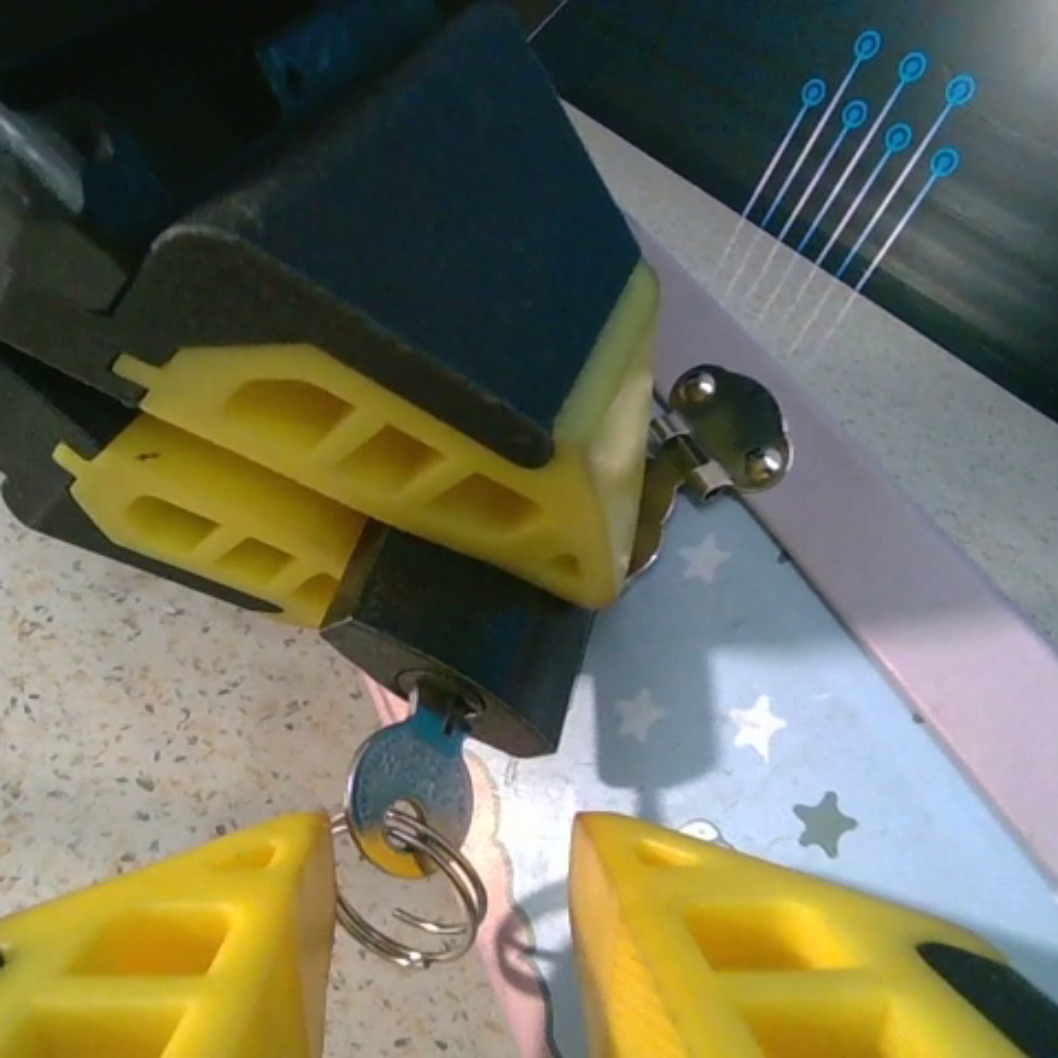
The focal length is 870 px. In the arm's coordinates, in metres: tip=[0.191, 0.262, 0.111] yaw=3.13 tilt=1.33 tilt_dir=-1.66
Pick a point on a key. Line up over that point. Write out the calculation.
Key: pixel (404, 776)
Spot straight below the gripper: (441, 877)
Offset right in the image ≈ -0.005 m
Offset up in the image ≈ 0.009 m
Image right, in the arm's axes = (cos(yaw), sin(yaw)) = (cos(3.13), sin(3.13)) = (-1.000, 0.012)
Image up, in the arm's axes = (-sin(yaw), cos(yaw)) = (-0.012, -1.000)
Move = offset right · image right + offset up · image up = -0.005 · (-1.000, 0.012) + 0.009 · (-0.012, -1.000) = (0.005, -0.009) m
Target = tip + move = (0.191, 0.262) + (0.005, -0.009) = (0.196, 0.253) m
Length of the move = √(0.005² + (-0.009)²) = 0.010 m
Lined up before the move (within 0.02 m)? 0.010 < 0.02, so yes
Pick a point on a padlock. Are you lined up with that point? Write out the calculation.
Padlock: pixel (470, 640)
Spot straight below the gripper: (441, 877)
Offset right in the image ≈ -0.002 m
Offset up in the image ≈ 0.017 m
Image right, in the arm's axes = (cos(yaw), sin(yaw)) = (cos(3.13), sin(3.13)) = (-1.000, 0.012)
Image up, in the arm's axes = (-sin(yaw), cos(yaw)) = (-0.012, -1.000)
Move = offset right · image right + offset up · image up = -0.002 · (-1.000, 0.012) + 0.017 · (-0.012, -1.000) = (0.002, -0.017) m
Target = tip + move = (0.191, 0.262) + (0.002, -0.017) = (0.193, 0.245) m
Length of the move = √(0.002² + (-0.017)²) = 0.017 m
Lined up (within 0.02 m)? 0.017 < 0.02, so yes
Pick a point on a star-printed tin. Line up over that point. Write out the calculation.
Star-printed tin: pixel (790, 728)
Spot straight below the gripper: (441, 877)
Offset right in the image ≈ 0.041 m
Offset up in the image ≈ 0.017 m
Image right, in the arm's axes = (cos(yaw), sin(yaw)) = (cos(3.13), sin(3.13)) = (-1.000, 0.012)
Image up, in the arm's axes = (-sin(yaw), cos(yaw)) = (-0.012, -1.000)
Move = offset right · image right + offset up · image up = 0.041 · (-1.000, 0.012) + 0.017 · (-0.012, -1.000) = (-0.041, -0.017) m
Target = tip + move = (0.191, 0.262) + (-0.041, -0.017) = (0.150, 0.245) m
Length of the move = √((-0.041)² + (-0.017)²) = 0.044 m
Lined up before the move (within 0.02 m)? 0.044 ≥ 0.02, so no
